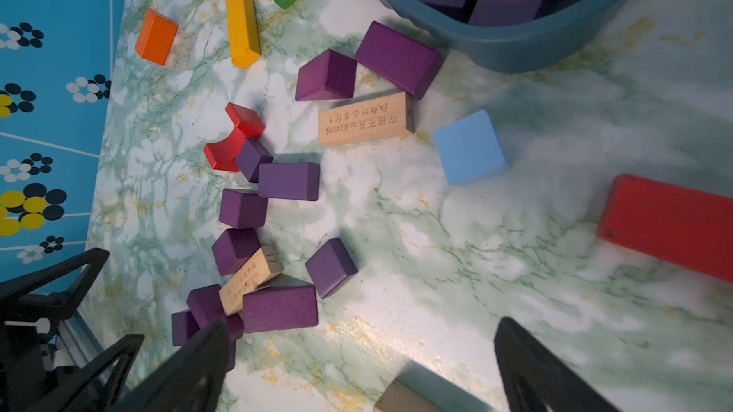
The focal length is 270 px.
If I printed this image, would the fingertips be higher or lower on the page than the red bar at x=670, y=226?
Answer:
In the image, the fingertips appear lower than the red bar at x=670, y=226.
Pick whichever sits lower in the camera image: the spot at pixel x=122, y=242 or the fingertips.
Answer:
In the camera image, the fingertips appear lower than the spot at pixel x=122, y=242.
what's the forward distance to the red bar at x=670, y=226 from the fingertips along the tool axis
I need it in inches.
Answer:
That'd be 1.3in.
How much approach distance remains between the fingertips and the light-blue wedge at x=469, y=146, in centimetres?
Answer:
7.2cm along the approach axis.
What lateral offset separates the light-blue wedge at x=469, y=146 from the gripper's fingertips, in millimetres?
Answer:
Roughly 58mm right.
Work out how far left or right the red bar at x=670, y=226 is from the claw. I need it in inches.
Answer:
5.1in right or so.
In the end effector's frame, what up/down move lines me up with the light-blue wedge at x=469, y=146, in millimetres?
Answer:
It's 37mm up in the gripper's frame.
